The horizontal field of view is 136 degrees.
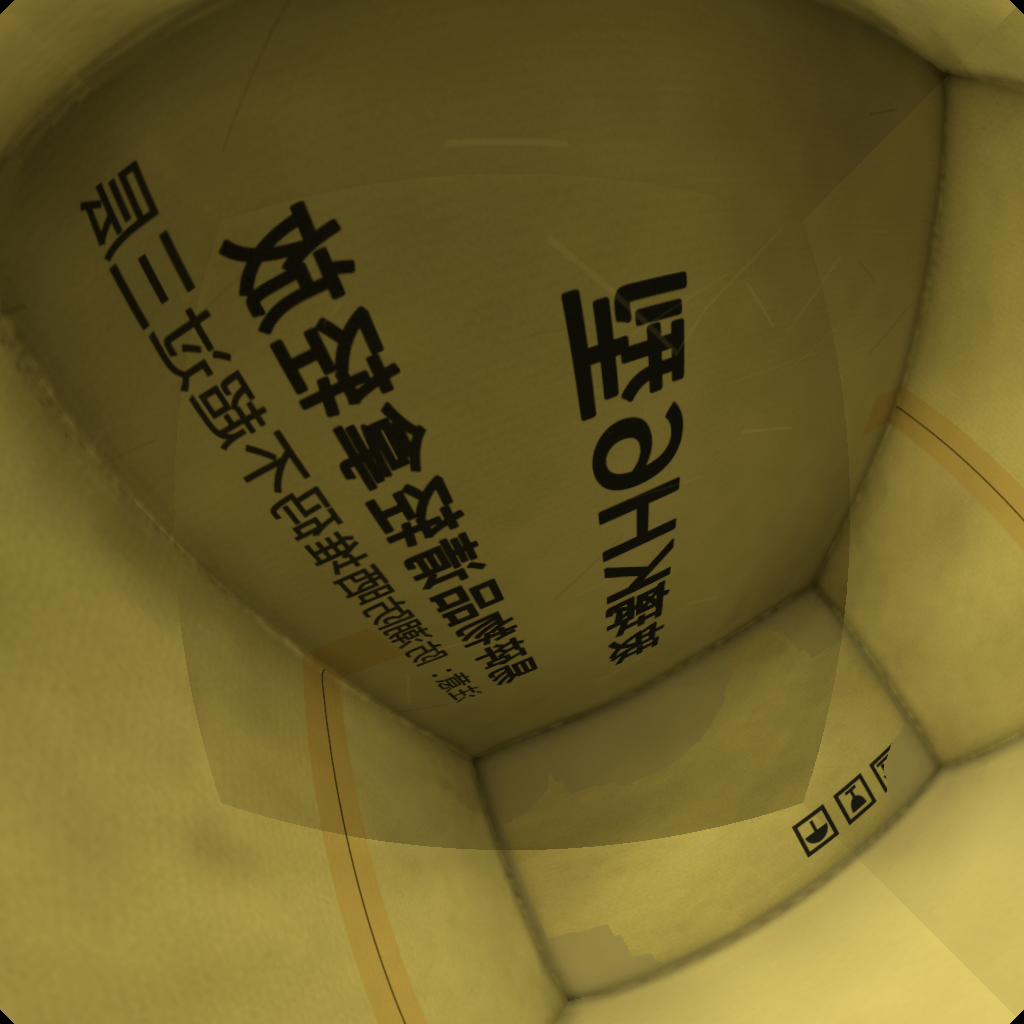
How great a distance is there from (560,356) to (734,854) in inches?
26.94

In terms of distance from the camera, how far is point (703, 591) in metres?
0.483

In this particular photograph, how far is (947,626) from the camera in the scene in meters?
0.364

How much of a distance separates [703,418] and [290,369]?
0.264 metres

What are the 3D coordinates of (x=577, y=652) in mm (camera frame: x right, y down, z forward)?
(74, 159, 467)

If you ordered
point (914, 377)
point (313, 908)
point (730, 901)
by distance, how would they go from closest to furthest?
point (313, 908), point (914, 377), point (730, 901)

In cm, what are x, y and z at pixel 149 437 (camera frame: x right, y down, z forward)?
(-18.3, -3.8, 16.1)

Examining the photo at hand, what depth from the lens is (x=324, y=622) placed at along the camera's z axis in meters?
0.293

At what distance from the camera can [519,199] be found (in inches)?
6.06

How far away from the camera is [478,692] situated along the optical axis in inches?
17.93

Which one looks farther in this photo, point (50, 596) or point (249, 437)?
point (249, 437)

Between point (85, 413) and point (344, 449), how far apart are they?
148 mm

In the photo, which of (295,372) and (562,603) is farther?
(562,603)

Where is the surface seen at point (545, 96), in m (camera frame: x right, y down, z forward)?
(0.014, -0.177, 0.122)

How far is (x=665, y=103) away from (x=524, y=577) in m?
0.328

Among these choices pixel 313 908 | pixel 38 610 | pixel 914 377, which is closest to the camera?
pixel 38 610

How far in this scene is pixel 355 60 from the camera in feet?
0.296

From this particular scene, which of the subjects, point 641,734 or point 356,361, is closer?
point 356,361

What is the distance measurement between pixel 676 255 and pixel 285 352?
0.670 feet

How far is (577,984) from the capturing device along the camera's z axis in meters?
0.335

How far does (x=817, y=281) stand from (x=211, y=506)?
0.425 m

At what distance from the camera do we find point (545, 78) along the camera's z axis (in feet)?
0.379

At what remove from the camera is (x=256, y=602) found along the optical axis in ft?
0.831
